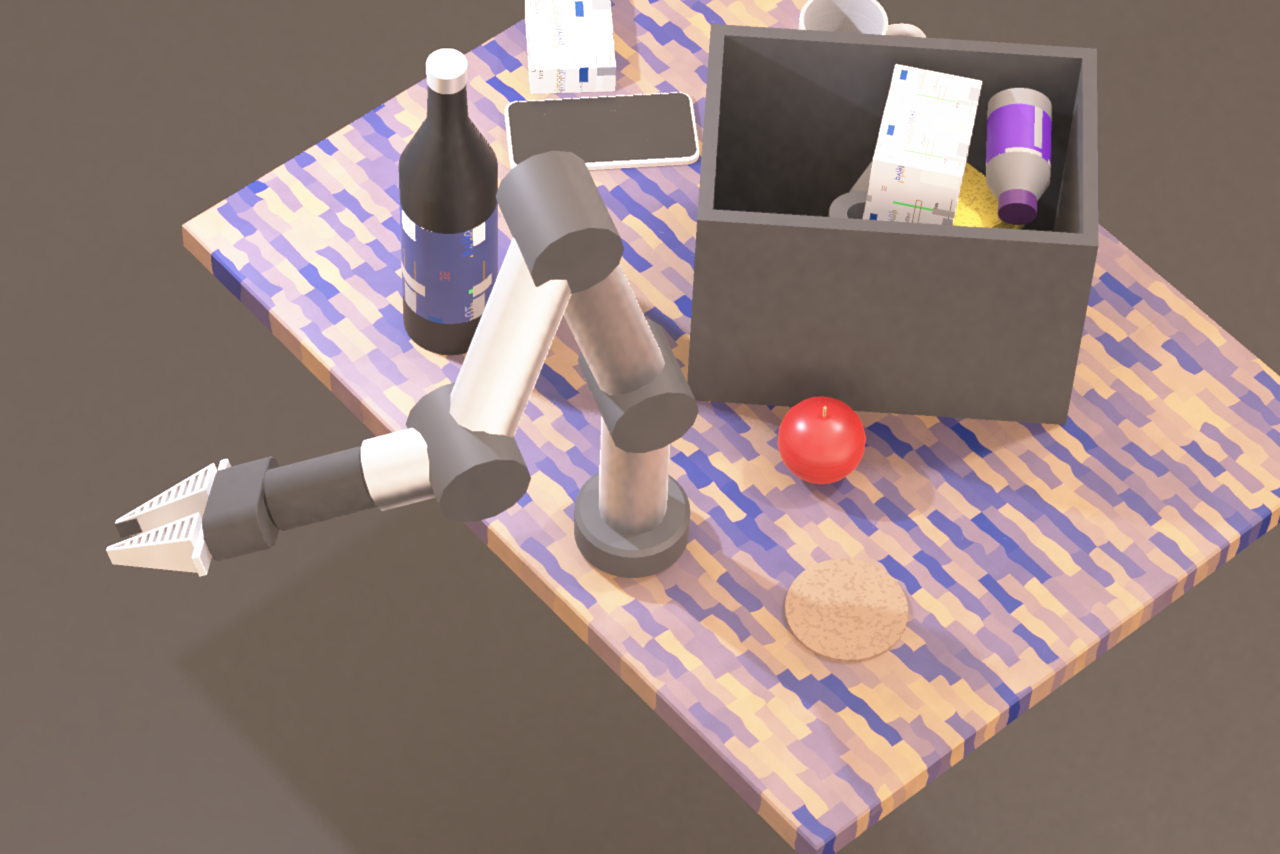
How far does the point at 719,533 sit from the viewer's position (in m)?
3.12

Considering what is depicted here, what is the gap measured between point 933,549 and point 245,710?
3.284 ft

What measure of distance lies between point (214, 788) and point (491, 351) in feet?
3.81

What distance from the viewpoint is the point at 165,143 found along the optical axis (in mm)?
4332

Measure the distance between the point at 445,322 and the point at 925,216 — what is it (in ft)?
1.30

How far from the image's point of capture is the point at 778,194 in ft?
10.79

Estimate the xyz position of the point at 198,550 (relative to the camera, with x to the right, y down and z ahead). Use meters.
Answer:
(-0.308, 0.086, 2.825)

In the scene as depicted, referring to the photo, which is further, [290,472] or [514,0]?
[514,0]

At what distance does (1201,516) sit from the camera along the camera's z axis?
10.328 feet

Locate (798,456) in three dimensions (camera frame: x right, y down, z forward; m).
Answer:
(0.122, 0.023, 3.118)

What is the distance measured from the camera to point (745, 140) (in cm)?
323.8

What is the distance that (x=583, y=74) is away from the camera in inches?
133.03

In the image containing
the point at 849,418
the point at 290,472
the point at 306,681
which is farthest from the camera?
the point at 306,681

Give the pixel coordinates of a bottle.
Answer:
(1018,152)

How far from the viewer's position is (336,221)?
3304 mm

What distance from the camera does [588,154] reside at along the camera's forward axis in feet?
10.97

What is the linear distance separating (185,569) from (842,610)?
52.8 cm

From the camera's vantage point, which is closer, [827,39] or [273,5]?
[827,39]
